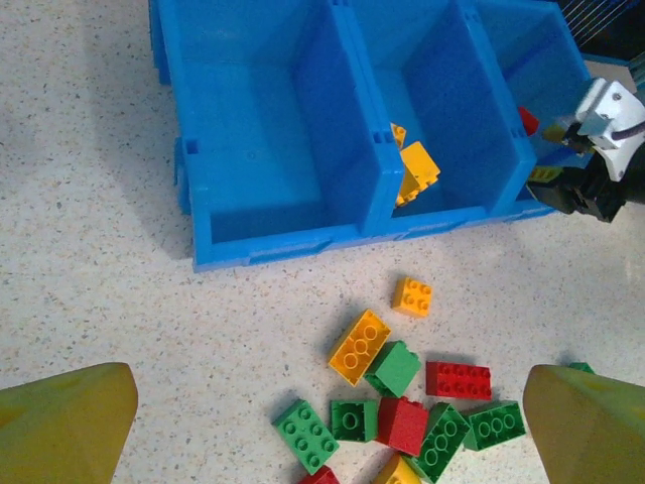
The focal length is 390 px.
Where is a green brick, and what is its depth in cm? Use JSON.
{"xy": [300, 428], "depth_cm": 31.7}
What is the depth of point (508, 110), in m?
0.377
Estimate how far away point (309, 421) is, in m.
0.321
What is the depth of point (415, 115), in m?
0.480
